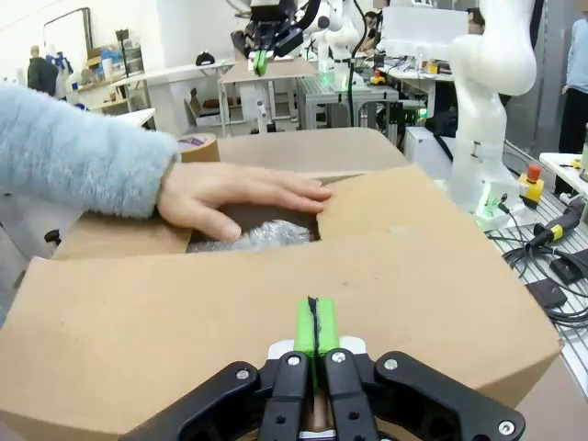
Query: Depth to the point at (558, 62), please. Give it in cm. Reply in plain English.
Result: In camera coordinates, the point at (558, 62) has a depth of 218.8 centimeters.
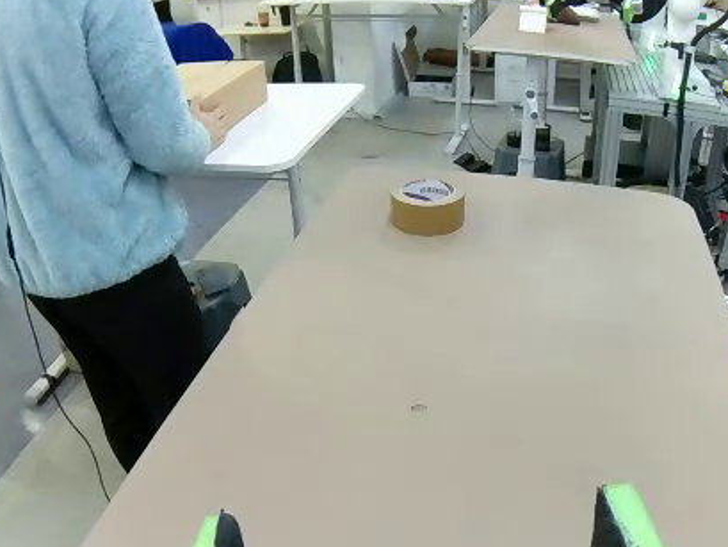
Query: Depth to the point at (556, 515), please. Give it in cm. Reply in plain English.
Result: In camera coordinates, the point at (556, 515) has a depth of 49.4 centimeters.
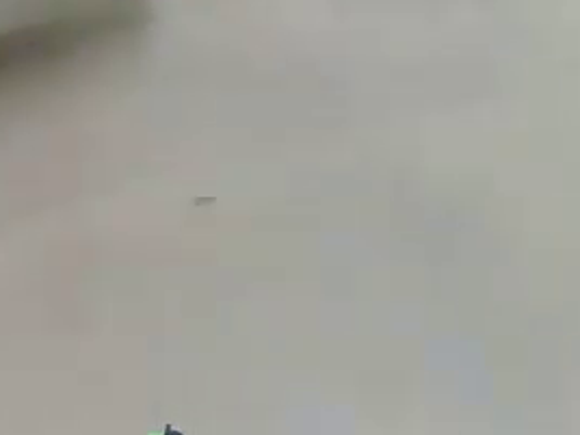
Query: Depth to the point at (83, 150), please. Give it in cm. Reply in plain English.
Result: In camera coordinates, the point at (83, 150) has a depth of 59.0 centimeters.
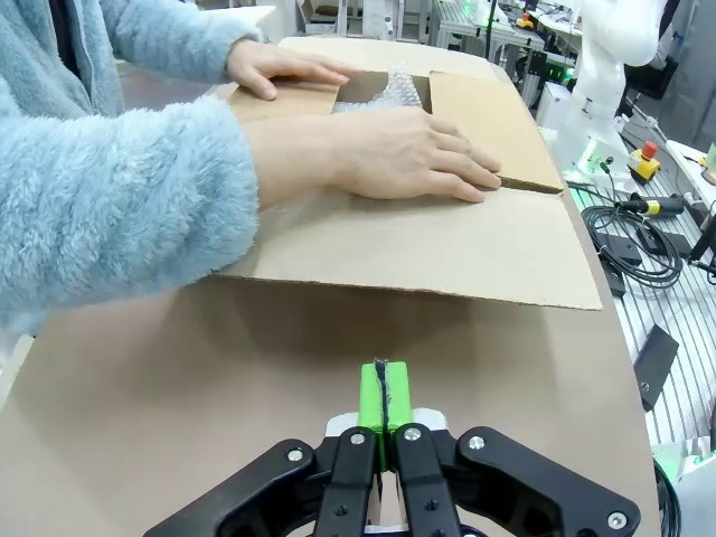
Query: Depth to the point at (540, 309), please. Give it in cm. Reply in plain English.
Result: In camera coordinates, the point at (540, 309) has a depth of 37.4 centimeters.
